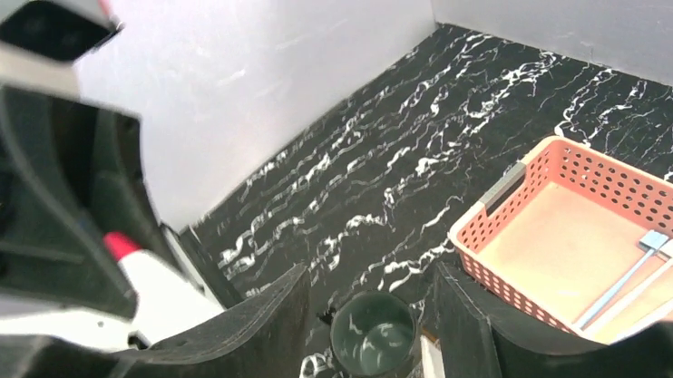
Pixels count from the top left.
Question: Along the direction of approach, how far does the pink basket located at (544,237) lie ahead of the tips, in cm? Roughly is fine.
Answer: 23 centimeters

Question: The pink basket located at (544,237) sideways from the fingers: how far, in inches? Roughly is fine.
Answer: 9 inches right

